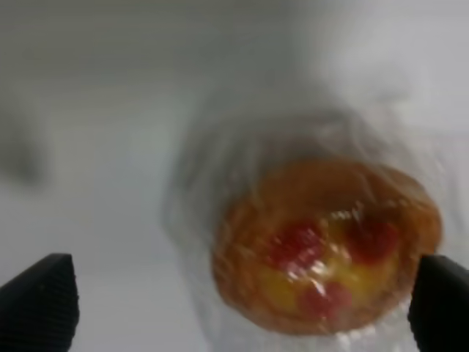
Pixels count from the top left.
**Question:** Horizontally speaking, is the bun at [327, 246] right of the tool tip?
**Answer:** yes

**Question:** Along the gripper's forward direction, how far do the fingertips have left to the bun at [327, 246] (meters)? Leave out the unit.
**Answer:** 0.014

